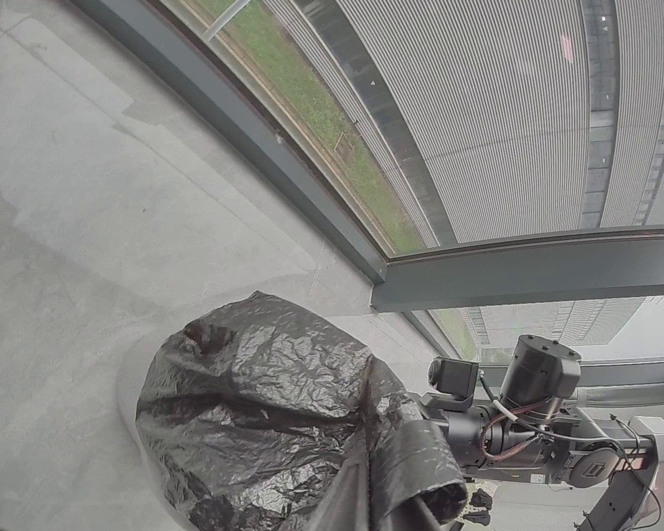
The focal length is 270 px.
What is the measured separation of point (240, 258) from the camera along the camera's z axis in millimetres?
462

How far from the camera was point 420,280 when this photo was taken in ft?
2.320

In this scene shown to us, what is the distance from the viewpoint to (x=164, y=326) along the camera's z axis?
0.347m

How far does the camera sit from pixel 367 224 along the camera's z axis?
71.2 centimetres

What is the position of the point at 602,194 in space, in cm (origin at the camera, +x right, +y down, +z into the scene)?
(59.8, -19.8, 42.4)

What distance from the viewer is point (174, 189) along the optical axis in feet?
1.248

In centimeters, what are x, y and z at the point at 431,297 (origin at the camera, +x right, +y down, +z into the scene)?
(26.2, 8.1, 66.5)

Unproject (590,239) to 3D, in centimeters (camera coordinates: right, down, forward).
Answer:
(64.7, -10.0, 49.9)

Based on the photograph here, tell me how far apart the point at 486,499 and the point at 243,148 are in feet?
7.668

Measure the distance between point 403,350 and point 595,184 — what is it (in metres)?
0.804

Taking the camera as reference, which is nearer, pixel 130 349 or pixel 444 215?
pixel 130 349

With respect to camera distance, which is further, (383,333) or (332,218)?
(383,333)

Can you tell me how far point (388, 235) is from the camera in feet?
2.427

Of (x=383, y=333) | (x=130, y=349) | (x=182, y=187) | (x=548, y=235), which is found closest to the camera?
(x=130, y=349)

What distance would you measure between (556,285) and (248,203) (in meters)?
0.698

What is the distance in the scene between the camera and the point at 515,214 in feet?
1.859

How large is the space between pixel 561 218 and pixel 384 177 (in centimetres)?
45.5

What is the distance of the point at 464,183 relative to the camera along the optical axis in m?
0.544

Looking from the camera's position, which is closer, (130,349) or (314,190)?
(130,349)

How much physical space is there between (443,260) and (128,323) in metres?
0.702

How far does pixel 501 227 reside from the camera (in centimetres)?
61.1

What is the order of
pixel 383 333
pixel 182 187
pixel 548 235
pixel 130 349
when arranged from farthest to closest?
1. pixel 383 333
2. pixel 548 235
3. pixel 182 187
4. pixel 130 349

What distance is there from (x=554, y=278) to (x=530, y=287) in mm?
69
